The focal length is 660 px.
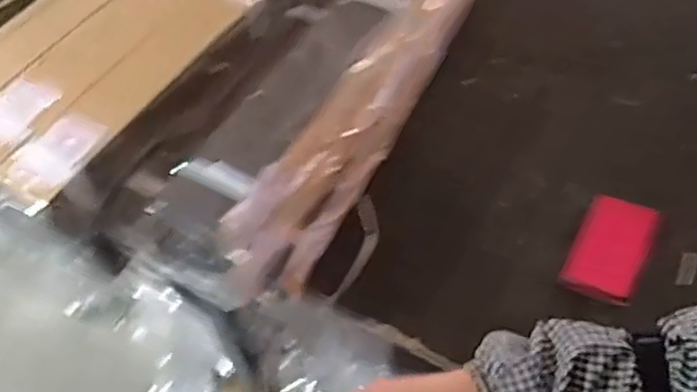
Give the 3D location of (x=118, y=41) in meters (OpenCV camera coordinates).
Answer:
(-0.338, -0.228, 0.970)

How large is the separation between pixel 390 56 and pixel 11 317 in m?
1.60

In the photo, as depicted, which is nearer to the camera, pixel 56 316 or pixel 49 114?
pixel 49 114

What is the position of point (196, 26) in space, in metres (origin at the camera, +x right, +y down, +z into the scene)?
(-0.231, -0.258, 1.002)

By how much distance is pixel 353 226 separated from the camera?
3.392ft

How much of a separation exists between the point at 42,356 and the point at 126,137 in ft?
4.71

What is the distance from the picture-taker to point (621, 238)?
95.9 centimetres

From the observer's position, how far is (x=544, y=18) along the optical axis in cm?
116.6

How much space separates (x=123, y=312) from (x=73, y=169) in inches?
33.97

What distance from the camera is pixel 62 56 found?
94.5 centimetres

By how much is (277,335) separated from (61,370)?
3.601 ft

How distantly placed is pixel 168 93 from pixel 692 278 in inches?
30.89

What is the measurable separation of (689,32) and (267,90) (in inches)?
31.54

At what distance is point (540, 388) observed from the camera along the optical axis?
481 millimetres

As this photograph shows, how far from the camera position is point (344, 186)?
3.174 ft

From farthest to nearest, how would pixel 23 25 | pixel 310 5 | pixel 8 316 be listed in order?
pixel 8 316
pixel 310 5
pixel 23 25

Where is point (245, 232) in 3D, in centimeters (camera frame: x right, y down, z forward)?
(-12.1, 4.3, 77.6)

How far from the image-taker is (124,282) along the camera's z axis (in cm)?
160.0

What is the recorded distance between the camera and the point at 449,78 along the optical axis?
3.825 feet

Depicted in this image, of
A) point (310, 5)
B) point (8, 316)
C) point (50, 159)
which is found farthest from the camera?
point (8, 316)

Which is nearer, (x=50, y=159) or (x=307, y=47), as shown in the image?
(x=50, y=159)

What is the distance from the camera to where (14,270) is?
78.20 inches

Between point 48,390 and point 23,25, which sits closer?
point 23,25
